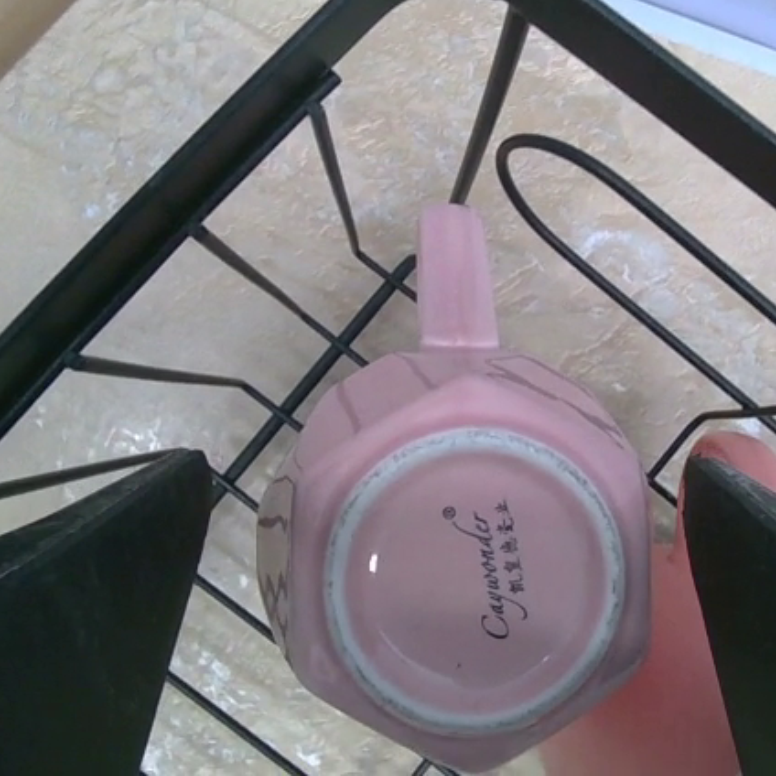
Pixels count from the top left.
fingertips to the pink mug located at <452, 518>: 27 millimeters.
